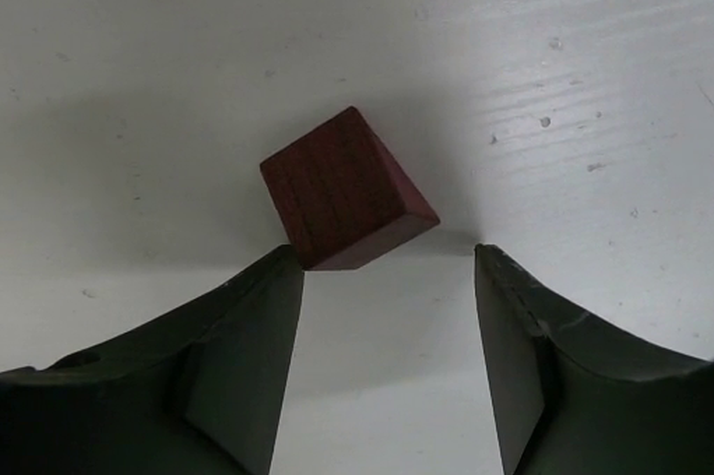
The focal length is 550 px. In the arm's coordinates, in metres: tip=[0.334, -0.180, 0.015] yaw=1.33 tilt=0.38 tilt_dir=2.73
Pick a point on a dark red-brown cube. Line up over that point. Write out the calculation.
Dark red-brown cube: pixel (348, 204)
Going straight down, the gripper lands at: (384, 254)
Offset right in the image ≈ -0.009 m
Offset up in the image ≈ 0.023 m
Image right, in the arm's axes = (cos(yaw), sin(yaw)) = (cos(1.33), sin(1.33)) = (0.238, 0.971)
Image up, in the arm's axes = (-sin(yaw), cos(yaw)) = (-0.971, 0.238)
Move = offset right · image right + offset up · image up = -0.009 · (0.238, 0.971) + 0.023 · (-0.971, 0.238) = (-0.024, -0.003) m
Target = tip + move = (0.334, -0.180) + (-0.024, -0.003) = (0.310, -0.183) m
Length of the move = √((-0.024)² + (-0.003)²) = 0.024 m
Lined up already (within 0.02 m)? 0.024 ≥ 0.02, so no
